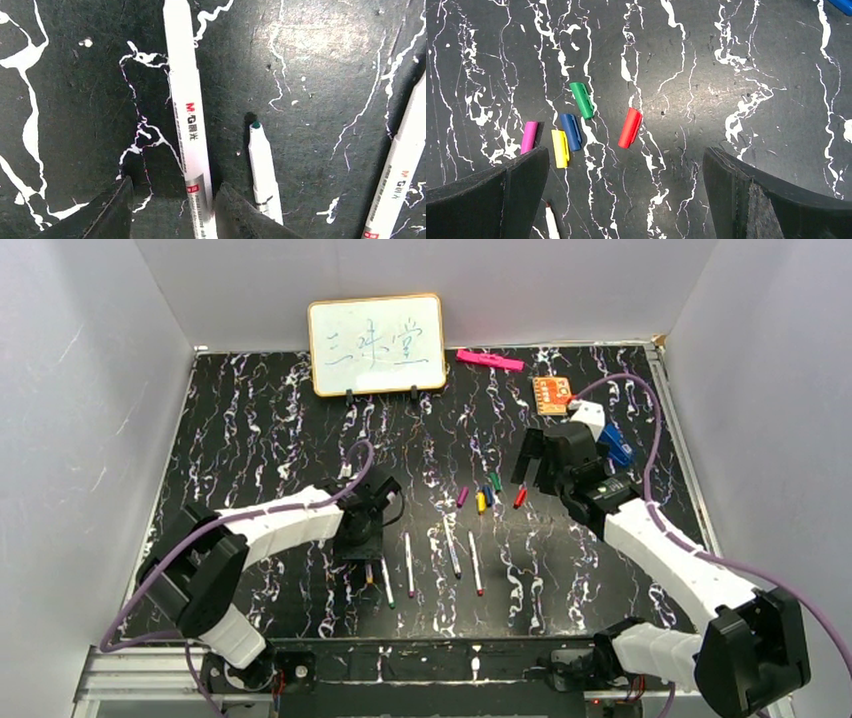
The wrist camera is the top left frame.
Prompt: Estimate the straight-line distance from the gripper tips to the green-tipped pen at x=264, y=177.
Response: 39 mm.

Prompt: How far must the arm move sideways so the gripper is aligned with the dark-tipped pen at x=405, y=167?
Response: Right 88 mm.

